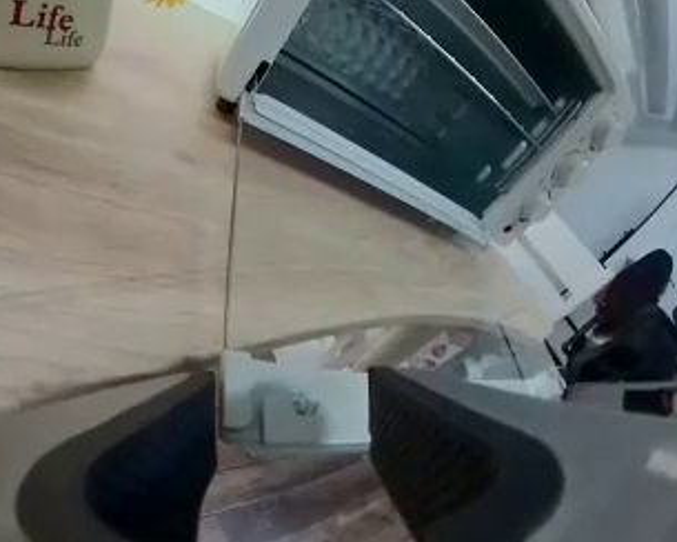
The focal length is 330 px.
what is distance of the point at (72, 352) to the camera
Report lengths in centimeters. Close to 8.4 centimeters.
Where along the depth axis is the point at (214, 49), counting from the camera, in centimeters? About 34.6 centimeters.
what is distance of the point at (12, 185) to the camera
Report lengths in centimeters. I'd estimate 9.1 centimeters.
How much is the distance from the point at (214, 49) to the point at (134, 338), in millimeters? Straight line: 402 millimeters.
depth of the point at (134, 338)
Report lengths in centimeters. Depth: 10.1 centimeters.
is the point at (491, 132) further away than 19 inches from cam No
